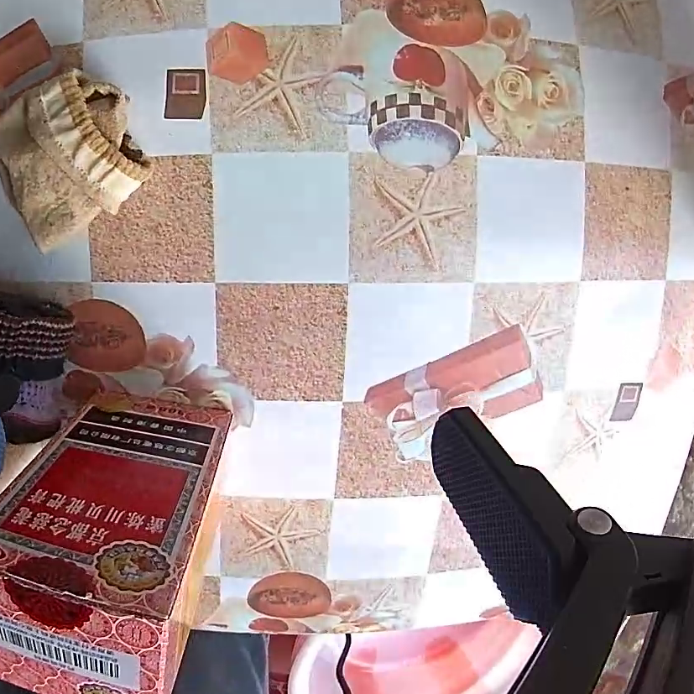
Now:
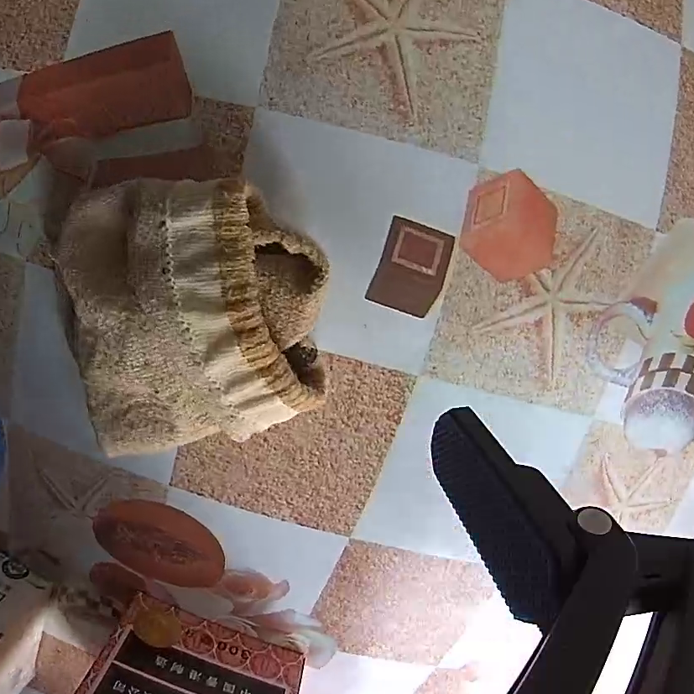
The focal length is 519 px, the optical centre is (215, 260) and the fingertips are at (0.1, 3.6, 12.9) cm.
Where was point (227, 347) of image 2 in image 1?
[81, 146]
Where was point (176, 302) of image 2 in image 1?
[52, 133]
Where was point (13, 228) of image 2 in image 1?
out of view
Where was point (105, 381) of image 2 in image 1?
[31, 203]
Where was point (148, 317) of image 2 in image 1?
[43, 149]
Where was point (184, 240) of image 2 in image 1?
[51, 104]
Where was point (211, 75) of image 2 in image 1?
[57, 33]
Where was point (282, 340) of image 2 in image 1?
[111, 139]
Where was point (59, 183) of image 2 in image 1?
out of view
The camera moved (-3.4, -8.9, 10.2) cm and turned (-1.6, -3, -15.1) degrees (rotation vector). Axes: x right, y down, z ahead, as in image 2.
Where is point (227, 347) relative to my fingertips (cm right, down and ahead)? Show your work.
Match in image 1: (81, 146)
Lens distortion: small
Without the rotation = (81, 146) rotated by (1.6, 3, 15.1) degrees = (144, 105)
Parallax in y = 105 - 347 = -242 px
Pixels from centre = 105 - 260 = -155 px
Depth = (focal length * move down - pixels from centre * move ahead) / parallax = (519 * (-8.9) - (-155) * 10.2) / (-242) = (-4619.1 - (-1581)) / (-242) = -3038.1 / (-242) = 12.6 cm
Right of the camera = (x - centre x) * depth / focal length = (227 - 215) * 12.6 / 519 = 0.3 cm
Down from the camera = (y - centre y) * depth / focal length = (347 - 260) * 12.6 / 519 = 2.1 cm
Offset = (right, down, depth) - fingertips = (0.3, 2.1, 12.6) - (0.1, 3.6, 12.9) = (0.2, -1.5, -0.3) cm
Is that point where the fingertips would close? maybe
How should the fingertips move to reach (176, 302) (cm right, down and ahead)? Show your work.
Match in image 1: (52, 133)
Lens distortion: too large to triangulate
Estimated depth ~ 12.0 cm
Right of the camera = (x - centre x) * depth / focal length = (176 - 215) * 12.0 / 519 = -0.9 cm
Down from the camera = (y - centre y) * depth / focal length = (302 - 260) * 12.0 / 519 = 1.0 cm
Offset = (right, down, depth) - fingertips = (-0.9, 1.0, 12.0) - (0.1, 3.6, 12.9) = (-1.0, -2.6, -0.9) cm
Is that point where the fingertips would close? no
